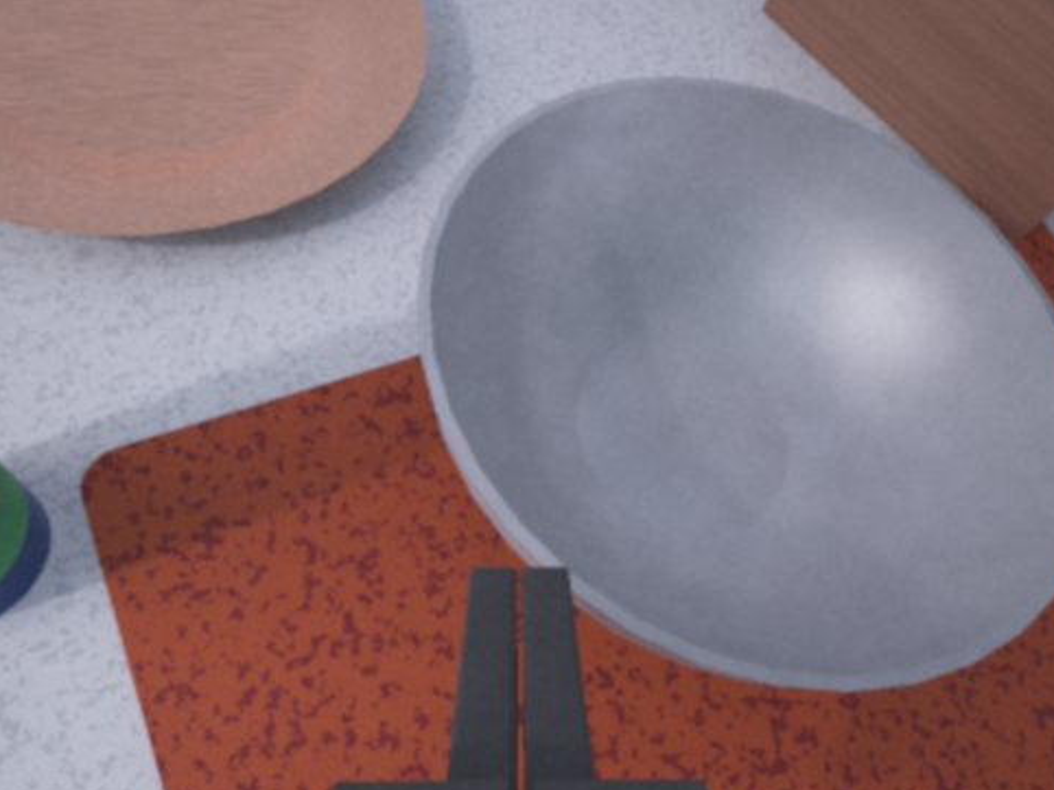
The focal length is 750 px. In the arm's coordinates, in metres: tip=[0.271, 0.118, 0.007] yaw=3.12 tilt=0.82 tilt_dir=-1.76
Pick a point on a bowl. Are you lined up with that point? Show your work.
Bowl: at (755, 386)
Spot straight below the gripper: (474, 678)
Error right in the picture ≈ 0.095 m
Error up in the picture ≈ 0.097 m
Picture right, in the arm's axes = (cos(yaw), sin(yaw)) = (cos(3.12), sin(3.12)) = (-1.000, 0.022)
Picture up, in the arm's axes = (-sin(yaw), cos(yaw)) = (-0.022, -1.000)
Move = error right · picture right + error up · picture up = 0.095 · (-1.000, 0.022) + 0.097 · (-0.022, -1.000) = (-0.097, -0.095) m
New position = tip + move = (0.271, 0.118) + (-0.097, -0.095) = (0.174, 0.023) m
Length of the move = √((-0.097)² + (-0.095)²) = 0.136 m
Lined up (within 0.02 m)? 0.136 ≥ 0.02, so no
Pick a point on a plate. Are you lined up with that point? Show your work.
Plate: at (116, 66)
Spot straight below the gripper: (474, 678)
Error right in the picture ≈ -0.134 m
Error up in the picture ≈ 0.211 m
Picture right, in the arm's axes = (cos(yaw), sin(yaw)) = (cos(3.12), sin(3.12)) = (-1.000, 0.022)
Picture up, in the arm's axes = (-sin(yaw), cos(yaw)) = (-0.022, -1.000)
Move = error right · picture right + error up · picture up = -0.134 · (-1.000, 0.022) + 0.211 · (-0.022, -1.000) = (0.129, -0.214) m
New position = tip + move = (0.271, 0.118) + (0.129, -0.214) = (0.400, -0.096) m
Length of the move = √(0.129² + (-0.214)²) = 0.250 m
Lined up (within 0.02 m)? 0.250 ≥ 0.02, so no
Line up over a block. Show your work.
Block: at (996, 53)
Spot straight below the gripper: (474, 678)
Error right in the picture ≈ 0.192 m
Error up in the picture ≈ 0.228 m
Picture right, in the arm's axes = (cos(yaw), sin(yaw)) = (cos(3.12), sin(3.12)) = (-1.000, 0.022)
Picture up, in the arm's axes = (-sin(yaw), cos(yaw)) = (-0.022, -1.000)
Move = error right · picture right + error up · picture up = 0.192 · (-1.000, 0.022) + 0.228 · (-0.022, -1.000) = (-0.197, -0.224) m
New position = tip + move = (0.271, 0.118) + (-0.197, -0.224) = (0.074, -0.106) m
Length of the move = √((-0.197)² + (-0.224)²) = 0.298 m
Already lined up (within 0.02 m)? 0.298 ≥ 0.02, so no
